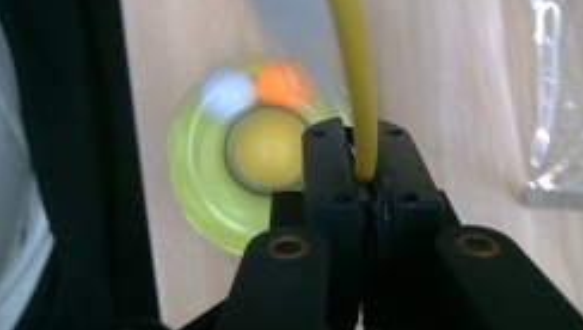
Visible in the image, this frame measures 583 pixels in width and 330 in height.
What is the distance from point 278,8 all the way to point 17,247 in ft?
0.705

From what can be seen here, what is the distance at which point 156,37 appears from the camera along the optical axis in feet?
0.876

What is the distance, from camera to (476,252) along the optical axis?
0.075 meters

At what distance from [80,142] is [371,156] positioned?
249 mm

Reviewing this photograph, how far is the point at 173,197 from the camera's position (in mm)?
275

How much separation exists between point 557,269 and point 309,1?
0.209 m

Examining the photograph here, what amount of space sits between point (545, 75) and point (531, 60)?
1.2cm

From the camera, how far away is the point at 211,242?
28.0 centimetres

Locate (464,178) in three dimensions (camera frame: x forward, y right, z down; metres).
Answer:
(0.290, 0.097, 0.007)

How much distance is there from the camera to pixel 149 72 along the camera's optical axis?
0.881 feet

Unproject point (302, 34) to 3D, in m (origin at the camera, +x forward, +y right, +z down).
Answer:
(0.273, 0.006, -0.070)

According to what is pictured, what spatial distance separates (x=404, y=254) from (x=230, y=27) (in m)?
0.211

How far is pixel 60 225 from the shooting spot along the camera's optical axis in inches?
12.50

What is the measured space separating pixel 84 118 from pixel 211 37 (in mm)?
91

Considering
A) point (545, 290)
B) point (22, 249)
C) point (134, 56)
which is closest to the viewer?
point (545, 290)

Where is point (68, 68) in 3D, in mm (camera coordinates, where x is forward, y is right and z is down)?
(291, -125, -54)

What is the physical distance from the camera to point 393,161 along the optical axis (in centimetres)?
9.8

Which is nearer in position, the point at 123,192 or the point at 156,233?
the point at 156,233

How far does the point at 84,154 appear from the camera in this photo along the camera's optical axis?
305 millimetres

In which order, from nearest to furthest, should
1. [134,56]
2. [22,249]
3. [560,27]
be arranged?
[134,56], [560,27], [22,249]

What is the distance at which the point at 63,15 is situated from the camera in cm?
28.4

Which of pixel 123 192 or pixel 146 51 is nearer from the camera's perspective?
pixel 146 51

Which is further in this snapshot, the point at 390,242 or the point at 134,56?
the point at 134,56
